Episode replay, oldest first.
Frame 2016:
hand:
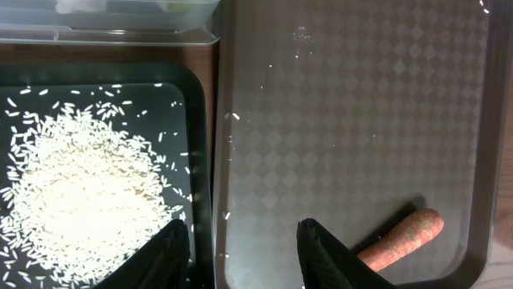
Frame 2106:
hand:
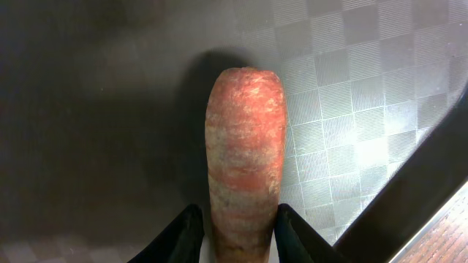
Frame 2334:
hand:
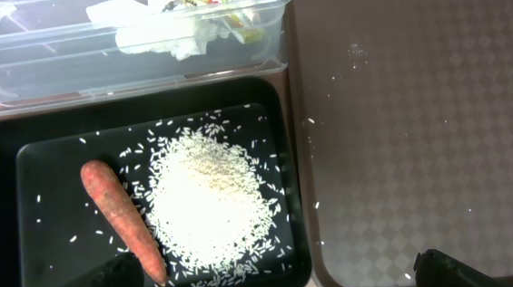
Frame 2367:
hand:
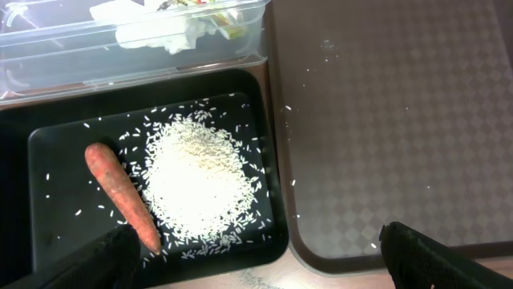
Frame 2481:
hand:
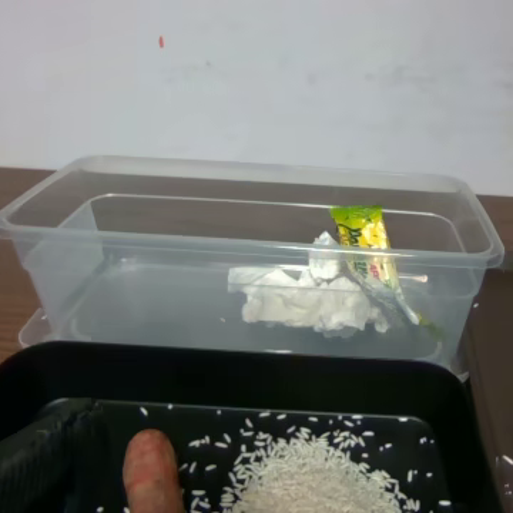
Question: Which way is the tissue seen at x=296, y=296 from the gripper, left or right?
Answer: left

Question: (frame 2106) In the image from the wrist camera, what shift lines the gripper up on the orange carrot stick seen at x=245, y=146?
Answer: right: 0.4 cm, up: 3.9 cm

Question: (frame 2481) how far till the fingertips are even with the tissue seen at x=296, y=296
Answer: 18.2 cm

